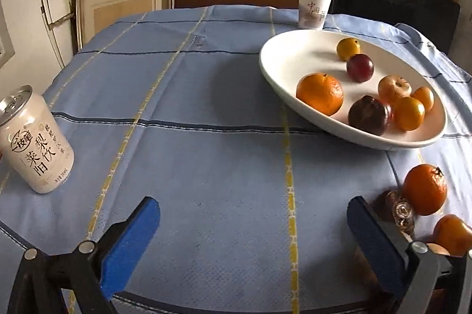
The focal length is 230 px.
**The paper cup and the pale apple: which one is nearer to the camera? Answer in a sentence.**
The pale apple is nearer.

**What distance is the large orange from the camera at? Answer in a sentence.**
The depth is 20.0 cm.

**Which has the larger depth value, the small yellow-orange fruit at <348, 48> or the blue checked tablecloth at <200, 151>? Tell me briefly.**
The small yellow-orange fruit, I'd say.

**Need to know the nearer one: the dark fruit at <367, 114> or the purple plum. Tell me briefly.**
The dark fruit.

